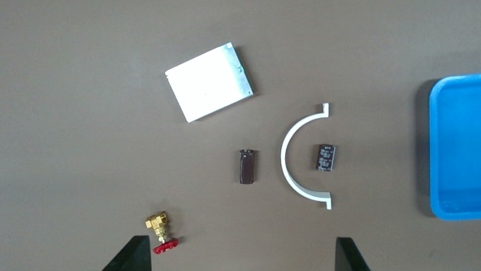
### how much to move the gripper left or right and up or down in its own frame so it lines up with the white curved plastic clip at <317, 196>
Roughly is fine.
11 centimeters to the right / 9 centimeters down

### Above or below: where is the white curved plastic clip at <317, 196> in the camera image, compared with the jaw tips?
above

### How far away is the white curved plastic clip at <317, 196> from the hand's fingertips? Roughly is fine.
around 45 centimeters

